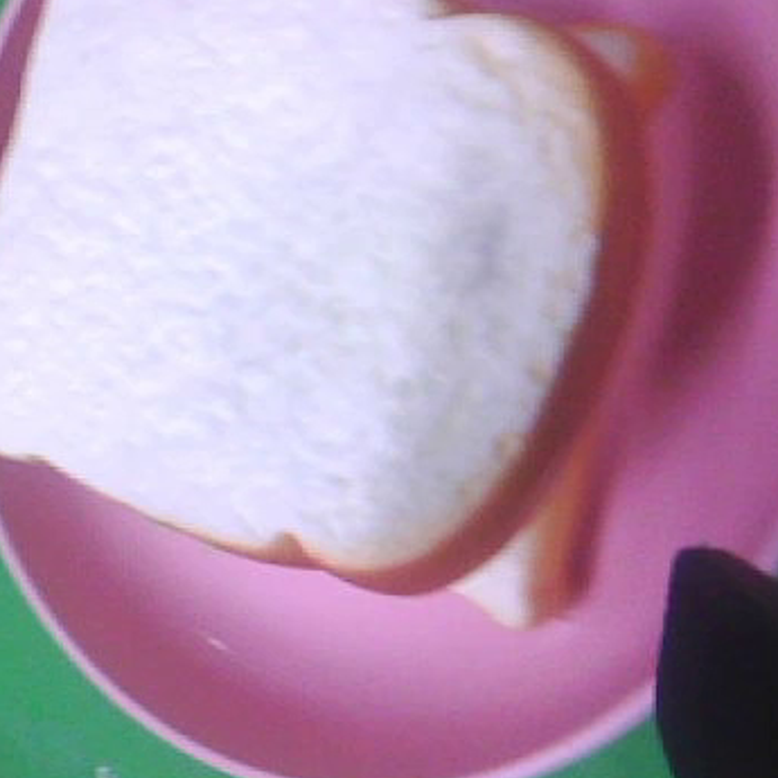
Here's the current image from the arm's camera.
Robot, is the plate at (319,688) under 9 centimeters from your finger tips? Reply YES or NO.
NO
